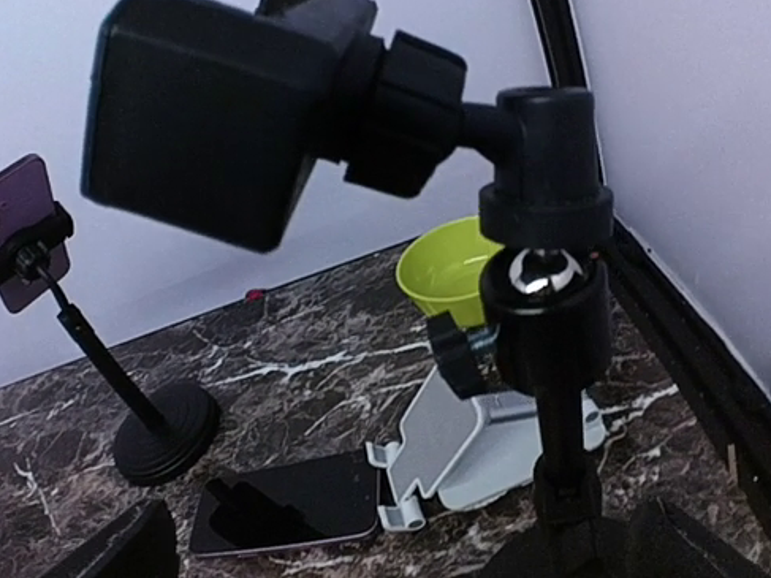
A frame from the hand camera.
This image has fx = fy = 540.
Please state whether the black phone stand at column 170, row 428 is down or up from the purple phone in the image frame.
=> down
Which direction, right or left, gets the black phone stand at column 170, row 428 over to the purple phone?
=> left
